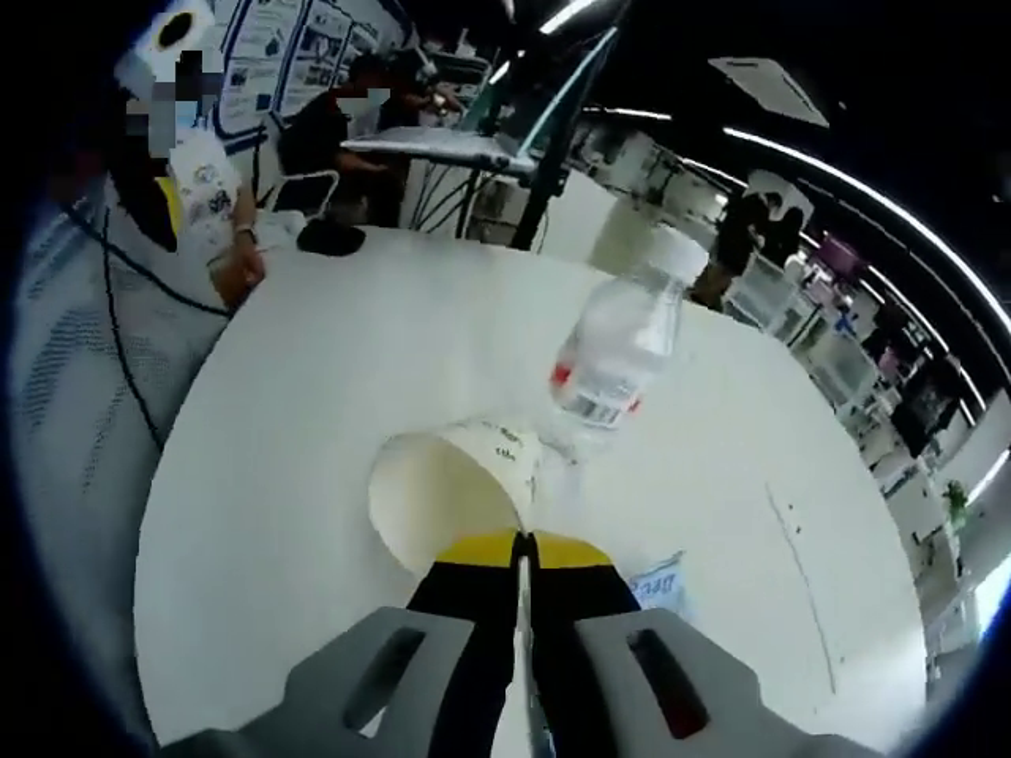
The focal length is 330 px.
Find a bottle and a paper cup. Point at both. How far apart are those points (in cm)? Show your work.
Bottle: pixel (620, 346), depth ≈ 16.3 cm
Paper cup: pixel (451, 482), depth ≈ 11.6 cm
Difference across the image ≈ 9.3 cm
Depth difference = 16.3 − 11.6 = 4.7 cm
Total distance = √(difference across the image² + depth difference²) = √(9.3² + 4.7²) = 10.4 cm
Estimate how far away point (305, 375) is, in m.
0.222
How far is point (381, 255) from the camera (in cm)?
38.1
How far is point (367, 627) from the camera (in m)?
0.051
